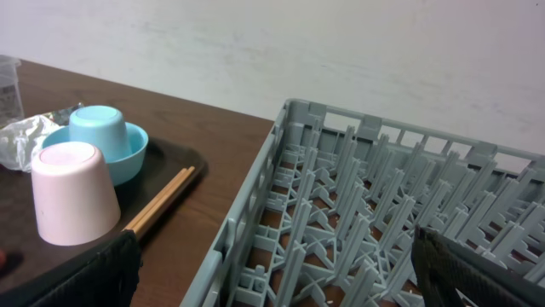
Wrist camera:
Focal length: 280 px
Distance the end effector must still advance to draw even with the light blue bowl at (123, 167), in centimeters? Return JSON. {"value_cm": 22.6}
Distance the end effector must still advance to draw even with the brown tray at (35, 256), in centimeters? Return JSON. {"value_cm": 11.8}
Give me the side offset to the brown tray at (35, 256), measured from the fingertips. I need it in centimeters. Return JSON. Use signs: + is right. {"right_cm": -21.9}
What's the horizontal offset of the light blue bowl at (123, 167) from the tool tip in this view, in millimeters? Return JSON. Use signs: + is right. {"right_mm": -181}
